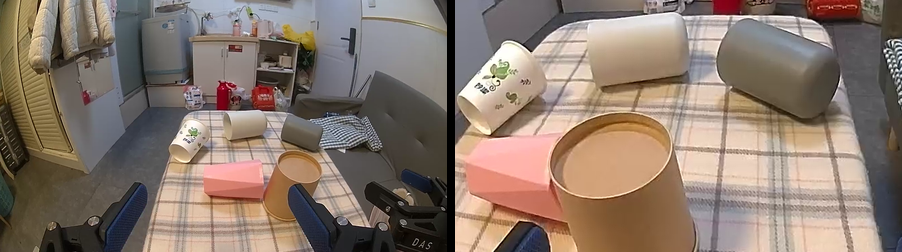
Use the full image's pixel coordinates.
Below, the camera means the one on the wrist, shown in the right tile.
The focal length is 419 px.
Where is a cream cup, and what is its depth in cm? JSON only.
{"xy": [639, 49], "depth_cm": 41.8}
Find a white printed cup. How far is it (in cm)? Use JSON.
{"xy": [500, 86], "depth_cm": 37.3}
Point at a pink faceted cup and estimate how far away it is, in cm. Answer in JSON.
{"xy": [516, 177], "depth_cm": 26.7}
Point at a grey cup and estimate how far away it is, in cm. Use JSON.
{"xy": [777, 67], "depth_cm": 37.0}
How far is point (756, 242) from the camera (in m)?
0.279
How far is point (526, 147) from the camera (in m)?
0.276
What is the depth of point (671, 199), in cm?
23.2
